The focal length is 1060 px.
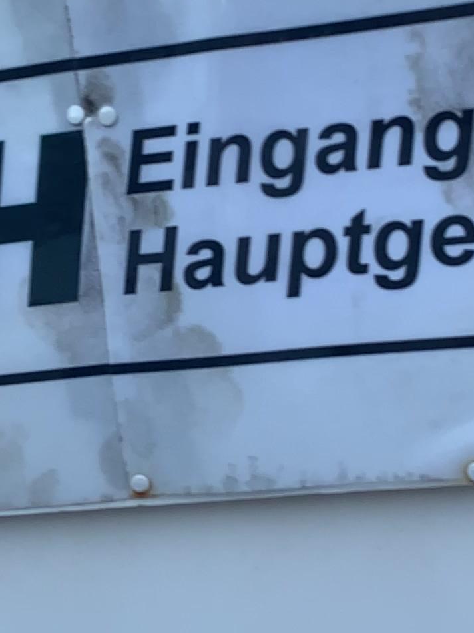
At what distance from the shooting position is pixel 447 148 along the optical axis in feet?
1.64

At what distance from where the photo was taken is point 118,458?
1.87 feet

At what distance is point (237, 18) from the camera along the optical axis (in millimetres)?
519

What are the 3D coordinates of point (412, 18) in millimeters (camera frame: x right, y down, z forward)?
(85, -144, 498)

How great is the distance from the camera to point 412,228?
512mm

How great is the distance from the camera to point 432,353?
52 centimetres

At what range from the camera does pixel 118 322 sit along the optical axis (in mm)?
548

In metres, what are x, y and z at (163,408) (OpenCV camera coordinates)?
(-0.04, 0.05, 0.55)

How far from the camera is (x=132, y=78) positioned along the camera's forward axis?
1.76 feet

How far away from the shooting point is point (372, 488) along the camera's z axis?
55 cm

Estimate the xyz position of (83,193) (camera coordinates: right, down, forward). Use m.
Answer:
(-0.08, -0.06, 0.55)

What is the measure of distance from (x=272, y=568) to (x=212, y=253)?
0.58 ft

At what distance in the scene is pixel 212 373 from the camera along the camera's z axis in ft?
1.79
